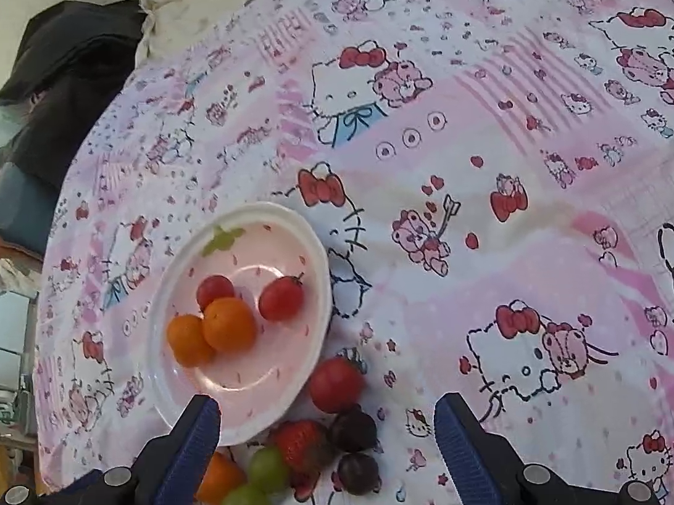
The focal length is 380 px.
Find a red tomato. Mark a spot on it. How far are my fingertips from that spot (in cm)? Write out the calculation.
Where the fingertips would meet: at (330, 407), depth ≈ 12.9 cm
Red tomato: at (281, 299), depth ≈ 26.9 cm
Forward = object depth - fingertip depth = 26.9 - 12.9 = 14.0 cm
Right of the fingertips ≈ -3.3 cm
Down from the fingertips ≈ -3.8 cm
Straight-line distance = sqrt(forward^2 + right^2 + down^2) = sqrt(14.0^2 + (-3.3)^2 + (-3.8)^2) = 14.9 cm
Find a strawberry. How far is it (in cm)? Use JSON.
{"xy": [302, 441], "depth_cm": 21.3}
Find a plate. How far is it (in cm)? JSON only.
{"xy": [257, 244], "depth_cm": 31.8}
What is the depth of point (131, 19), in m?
0.92
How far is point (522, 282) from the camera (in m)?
0.19
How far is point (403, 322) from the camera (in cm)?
21.9
